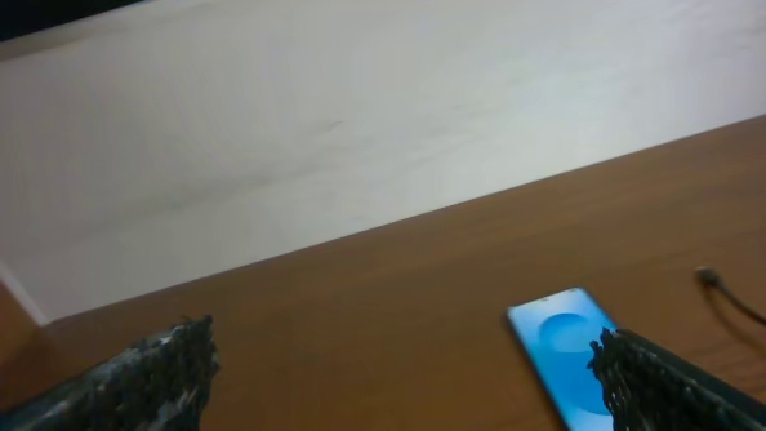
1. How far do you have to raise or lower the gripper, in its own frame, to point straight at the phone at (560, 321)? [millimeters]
You'd move 177 millimeters down.
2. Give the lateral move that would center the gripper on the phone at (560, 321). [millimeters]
Looks like 125 millimeters to the right.
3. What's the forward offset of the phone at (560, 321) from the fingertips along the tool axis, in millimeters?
202 millimeters.
